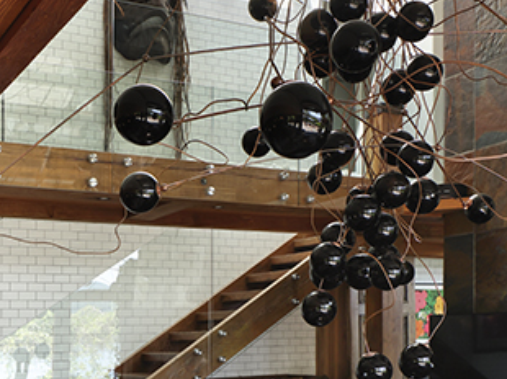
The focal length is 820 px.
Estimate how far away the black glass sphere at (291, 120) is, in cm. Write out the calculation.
Endpoints: (295, 81), (295, 159)
Actual span ~ 19.6 cm
Span in the image = 159 - 81 = 78 px
Distance = focal length * actual span / span in the image = 820 * 19.6 / 78 = 206.1 cm
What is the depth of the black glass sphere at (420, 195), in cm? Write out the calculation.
Endpoints: (422, 177), (422, 214)
Actual span ~ 14.2 cm
Span in the image = 214 - 177 = 37 px
Distance = focal length * actual span / span in the image = 820 * 14.2 / 37 = 314.7 cm
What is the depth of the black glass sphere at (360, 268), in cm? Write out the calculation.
Endpoints: (361, 251), (361, 290)
Actual span ~ 14.9 cm
Span in the image = 290 - 251 = 39 px
Distance = focal length * actual span / span in the image = 820 * 14.9 / 39 = 313.3 cm
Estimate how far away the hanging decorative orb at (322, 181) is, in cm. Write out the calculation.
Endpoints: (306, 177), (343, 177)
Actual span ~ 14.7 cm
Span in the image = 343 - 306 = 37 px
Distance = focal length * actual span / span in the image = 820 * 14.7 / 37 = 325.8 cm
